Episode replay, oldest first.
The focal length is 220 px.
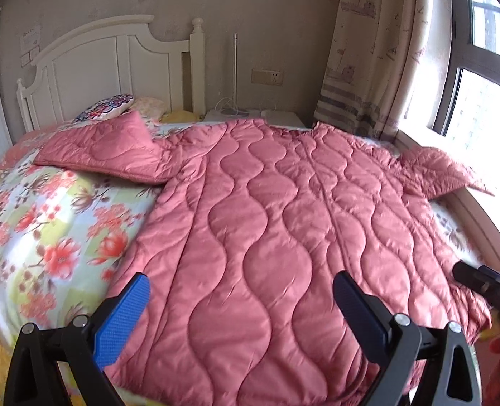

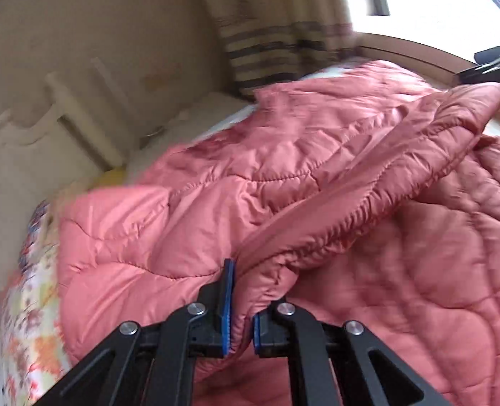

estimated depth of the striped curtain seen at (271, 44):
61.5 cm.
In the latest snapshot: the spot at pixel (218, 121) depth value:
71.3 cm.
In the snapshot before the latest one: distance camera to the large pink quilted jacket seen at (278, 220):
32.0 cm.
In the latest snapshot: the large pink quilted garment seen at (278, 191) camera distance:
14.6 cm.
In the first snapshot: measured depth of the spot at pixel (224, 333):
19.0 cm.
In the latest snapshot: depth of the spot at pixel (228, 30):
60.9 cm.
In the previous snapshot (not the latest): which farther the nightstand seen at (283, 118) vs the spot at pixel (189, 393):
The nightstand seen at (283, 118).
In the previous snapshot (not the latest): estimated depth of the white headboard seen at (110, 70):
97.3 cm.
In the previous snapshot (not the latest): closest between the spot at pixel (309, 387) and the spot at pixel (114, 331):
The spot at pixel (114, 331).
